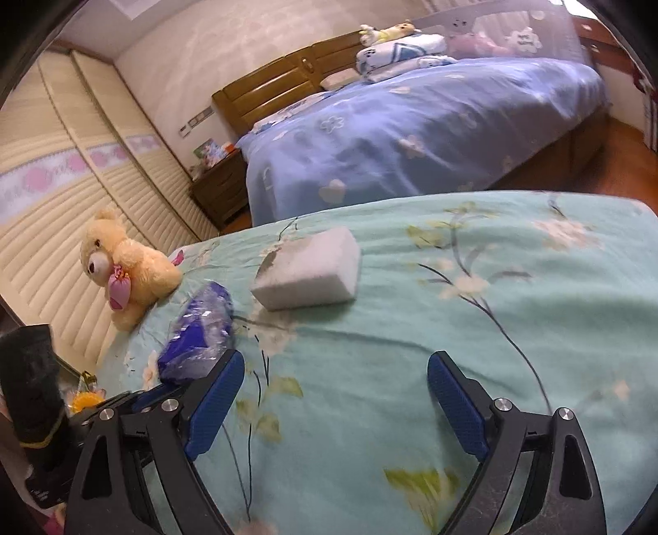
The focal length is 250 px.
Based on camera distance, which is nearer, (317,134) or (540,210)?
(540,210)

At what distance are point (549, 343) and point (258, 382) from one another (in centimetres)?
17.6

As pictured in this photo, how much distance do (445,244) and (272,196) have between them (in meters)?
0.277

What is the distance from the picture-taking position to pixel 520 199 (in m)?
0.150

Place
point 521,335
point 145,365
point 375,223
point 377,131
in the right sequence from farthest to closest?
1. point 377,131
2. point 145,365
3. point 375,223
4. point 521,335

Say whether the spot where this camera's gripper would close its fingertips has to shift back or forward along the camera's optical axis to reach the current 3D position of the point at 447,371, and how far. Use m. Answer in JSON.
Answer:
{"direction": "back", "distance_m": 0.038}

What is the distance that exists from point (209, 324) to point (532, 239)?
23.0 centimetres

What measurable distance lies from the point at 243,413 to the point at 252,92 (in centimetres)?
230.2

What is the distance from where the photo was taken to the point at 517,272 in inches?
4.73

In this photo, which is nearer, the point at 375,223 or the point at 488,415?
the point at 488,415

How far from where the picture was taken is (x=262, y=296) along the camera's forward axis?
191 mm

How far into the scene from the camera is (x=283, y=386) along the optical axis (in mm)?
148

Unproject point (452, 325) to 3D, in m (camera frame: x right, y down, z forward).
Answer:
(0.063, 0.022, 0.124)

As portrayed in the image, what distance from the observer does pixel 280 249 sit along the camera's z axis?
203mm

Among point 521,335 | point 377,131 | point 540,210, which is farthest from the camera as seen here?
point 377,131

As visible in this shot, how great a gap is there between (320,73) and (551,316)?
95.78 inches

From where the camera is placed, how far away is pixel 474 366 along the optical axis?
0.340ft

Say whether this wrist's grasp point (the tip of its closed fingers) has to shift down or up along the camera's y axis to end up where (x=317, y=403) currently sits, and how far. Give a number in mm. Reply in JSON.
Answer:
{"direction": "down", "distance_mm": 31}

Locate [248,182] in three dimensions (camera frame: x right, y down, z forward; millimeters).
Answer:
(-173, -204, 467)

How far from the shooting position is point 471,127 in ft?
1.121

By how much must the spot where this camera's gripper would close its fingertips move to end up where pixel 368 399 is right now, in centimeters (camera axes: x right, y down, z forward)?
(1.6, 2.3, -1.0)

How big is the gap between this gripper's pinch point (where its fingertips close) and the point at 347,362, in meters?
0.016

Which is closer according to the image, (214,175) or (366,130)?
(366,130)

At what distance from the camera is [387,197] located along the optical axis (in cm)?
34.5

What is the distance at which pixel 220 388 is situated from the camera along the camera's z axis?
0.279 ft

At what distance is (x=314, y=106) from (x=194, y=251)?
128.6 cm

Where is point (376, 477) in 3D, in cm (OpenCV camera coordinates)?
(1.9, 8.8, 9.0)
